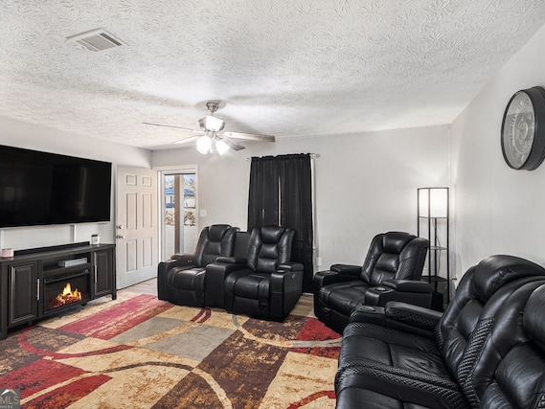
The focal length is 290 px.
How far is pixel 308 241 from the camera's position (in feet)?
15.2

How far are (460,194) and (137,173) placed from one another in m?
5.04

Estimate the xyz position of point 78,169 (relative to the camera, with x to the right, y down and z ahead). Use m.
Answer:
(-2.82, -0.51, 4.16)

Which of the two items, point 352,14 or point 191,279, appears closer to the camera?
point 352,14

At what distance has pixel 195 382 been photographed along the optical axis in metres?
2.29

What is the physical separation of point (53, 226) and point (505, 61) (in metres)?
5.32

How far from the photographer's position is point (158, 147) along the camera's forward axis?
5.61 m

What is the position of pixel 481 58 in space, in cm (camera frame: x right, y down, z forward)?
(157, -109, 224)

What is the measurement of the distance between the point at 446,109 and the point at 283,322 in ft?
10.3

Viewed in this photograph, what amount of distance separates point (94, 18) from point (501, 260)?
282 centimetres

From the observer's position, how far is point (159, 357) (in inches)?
105

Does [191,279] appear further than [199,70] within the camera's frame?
Yes

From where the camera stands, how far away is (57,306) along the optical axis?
3.64m

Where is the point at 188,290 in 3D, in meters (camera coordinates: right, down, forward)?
(-1.18, 1.20, 4.03)

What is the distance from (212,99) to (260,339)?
254cm

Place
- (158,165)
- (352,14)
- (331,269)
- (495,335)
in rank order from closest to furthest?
(495,335) < (352,14) < (331,269) < (158,165)

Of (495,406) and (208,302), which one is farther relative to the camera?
(208,302)

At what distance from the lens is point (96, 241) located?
174 inches

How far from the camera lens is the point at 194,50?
80.1 inches

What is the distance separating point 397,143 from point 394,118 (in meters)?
0.61

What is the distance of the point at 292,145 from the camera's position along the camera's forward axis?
15.9ft

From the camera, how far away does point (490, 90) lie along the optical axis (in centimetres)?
262

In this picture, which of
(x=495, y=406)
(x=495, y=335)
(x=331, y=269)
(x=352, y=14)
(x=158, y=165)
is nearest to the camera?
(x=495, y=406)
